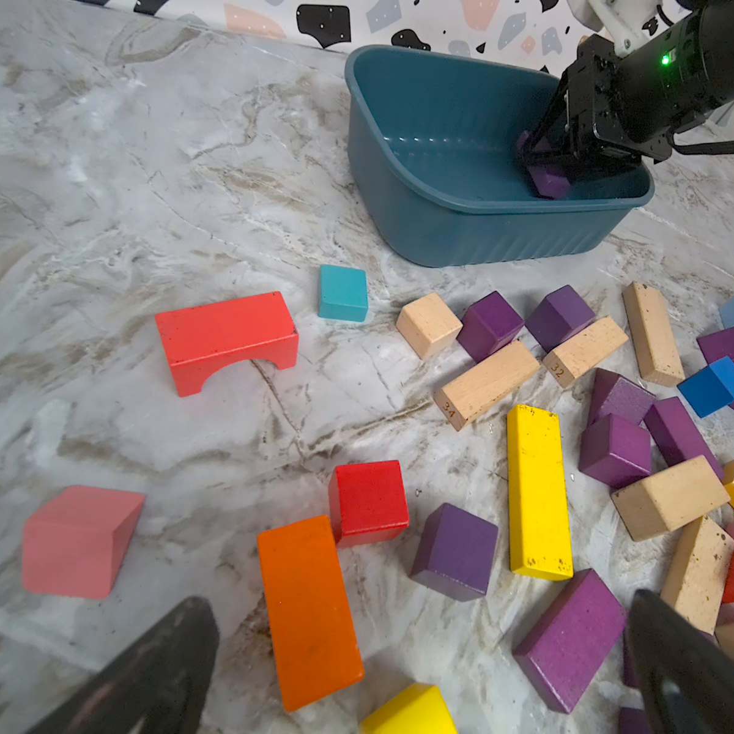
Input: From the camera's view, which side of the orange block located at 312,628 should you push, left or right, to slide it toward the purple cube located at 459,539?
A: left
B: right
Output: A
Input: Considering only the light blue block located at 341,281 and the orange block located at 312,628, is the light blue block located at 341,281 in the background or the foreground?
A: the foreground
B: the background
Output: B
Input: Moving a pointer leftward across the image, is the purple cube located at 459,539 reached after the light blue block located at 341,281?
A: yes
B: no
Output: B
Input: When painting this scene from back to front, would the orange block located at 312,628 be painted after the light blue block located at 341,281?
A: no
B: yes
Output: B
